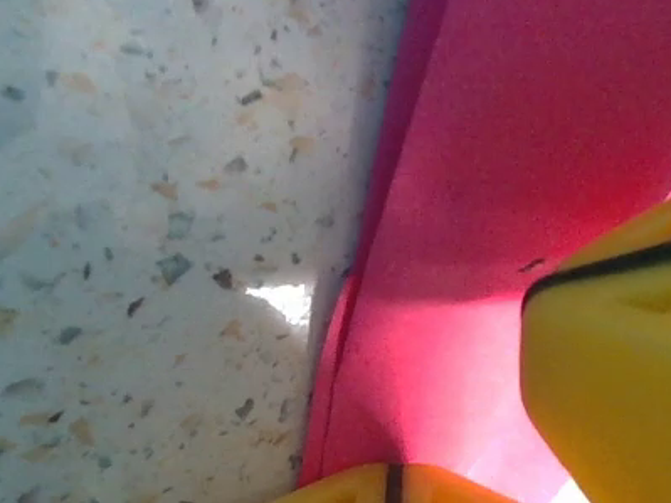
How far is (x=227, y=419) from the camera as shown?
76mm

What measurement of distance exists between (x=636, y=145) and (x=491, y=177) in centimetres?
3.1

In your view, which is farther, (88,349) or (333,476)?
(333,476)

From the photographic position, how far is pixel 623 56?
0.298ft

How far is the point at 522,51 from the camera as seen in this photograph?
0.08 meters

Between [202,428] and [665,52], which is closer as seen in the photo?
[202,428]

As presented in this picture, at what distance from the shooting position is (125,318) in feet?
0.22

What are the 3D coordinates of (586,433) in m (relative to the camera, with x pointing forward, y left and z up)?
(0.060, -0.024, -0.017)

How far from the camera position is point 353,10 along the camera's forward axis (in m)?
0.07

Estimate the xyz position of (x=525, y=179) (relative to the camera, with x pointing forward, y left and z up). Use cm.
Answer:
(8.8, -2.6, 1.0)

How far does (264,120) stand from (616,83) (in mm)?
54

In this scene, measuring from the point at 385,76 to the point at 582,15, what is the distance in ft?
0.10

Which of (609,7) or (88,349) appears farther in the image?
(609,7)

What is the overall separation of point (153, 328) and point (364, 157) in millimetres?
30

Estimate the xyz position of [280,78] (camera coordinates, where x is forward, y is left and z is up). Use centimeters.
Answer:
(6.8, 0.6, 1.8)

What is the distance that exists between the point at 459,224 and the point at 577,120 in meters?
0.02

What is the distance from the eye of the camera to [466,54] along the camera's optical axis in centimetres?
7.7

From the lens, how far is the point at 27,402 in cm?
6.3

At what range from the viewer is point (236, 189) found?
69 mm

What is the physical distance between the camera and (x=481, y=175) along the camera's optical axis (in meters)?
0.08

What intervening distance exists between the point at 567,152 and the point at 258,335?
5.0 cm
